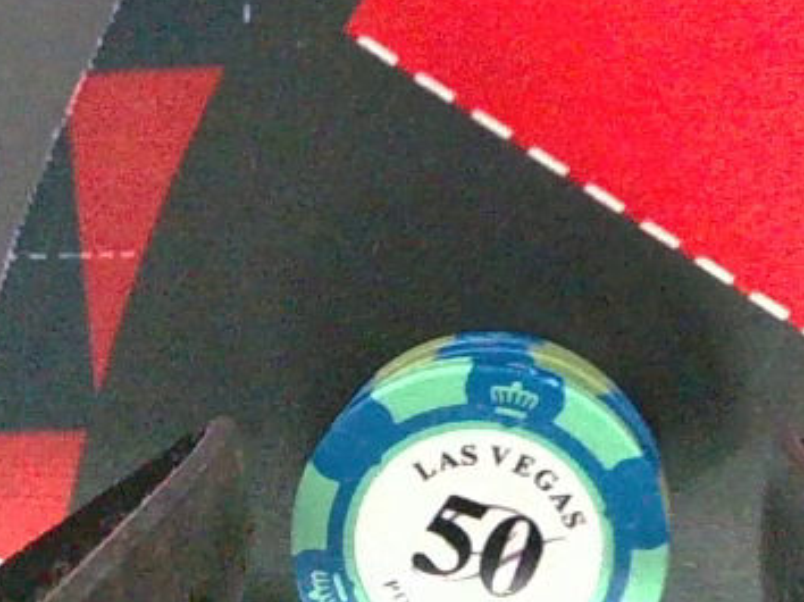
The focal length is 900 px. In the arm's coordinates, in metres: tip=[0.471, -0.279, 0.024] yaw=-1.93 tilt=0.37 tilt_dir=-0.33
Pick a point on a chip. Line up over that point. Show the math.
Chip: pixel (480, 530)
Going straight down, the gripper lands at: (505, 482)
Gap right in the image ≈ -0.002 m
Gap up in the image ≈ -0.003 m
Image right, in the arm's axes = (cos(yaw), sin(yaw)) = (cos(-1.93), sin(-1.93)) = (-0.352, -0.936)
Image up, in the arm's axes = (-sin(yaw), cos(yaw)) = (0.936, -0.352)
Move = gap right × image right + gap up × image up = -0.002 × (-0.352, -0.936) + (-0.003) × (0.936, -0.352) = (-0.002, 0.003) m
Target = tip + move = (0.471, -0.279) + (-0.002, 0.003) = (0.469, -0.276) m
Distance to move = √((-0.002)² + 0.003²) = 0.004 m
Lined up before the move (within 0.02 m)? 0.004 < 0.02, so yes
